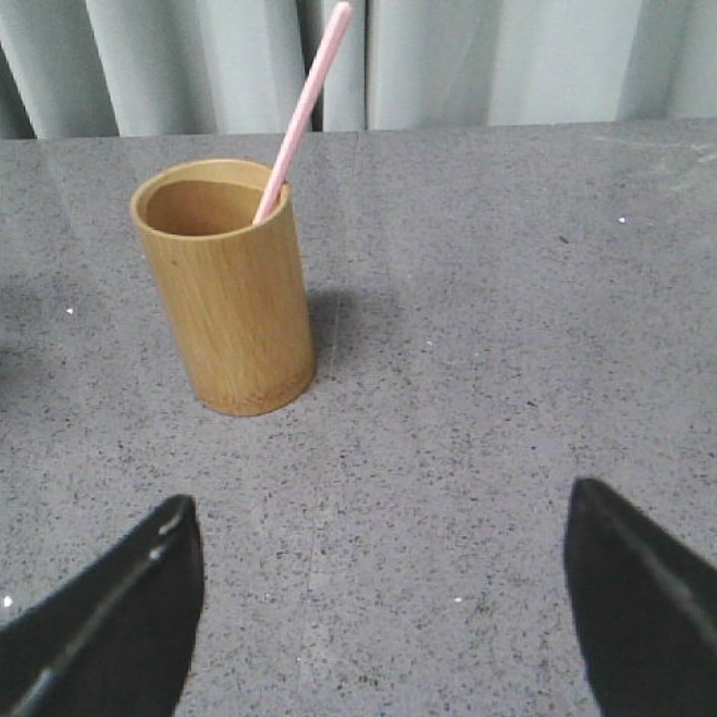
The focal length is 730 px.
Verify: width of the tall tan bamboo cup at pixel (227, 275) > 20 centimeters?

no

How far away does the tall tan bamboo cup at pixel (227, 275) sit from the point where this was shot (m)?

0.366 meters

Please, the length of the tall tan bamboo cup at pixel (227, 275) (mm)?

147 millimeters

